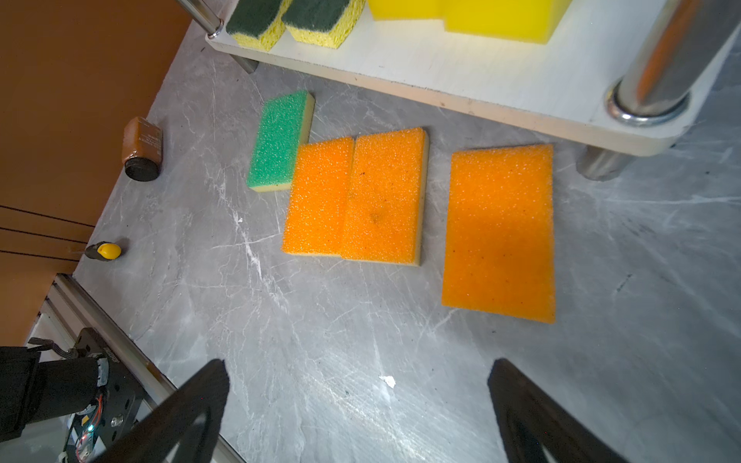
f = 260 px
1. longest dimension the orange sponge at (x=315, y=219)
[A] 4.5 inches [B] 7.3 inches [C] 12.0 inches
A
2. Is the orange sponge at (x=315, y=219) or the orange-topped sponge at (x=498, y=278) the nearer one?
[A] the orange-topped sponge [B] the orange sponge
A
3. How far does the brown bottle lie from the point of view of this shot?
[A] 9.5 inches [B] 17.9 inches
B
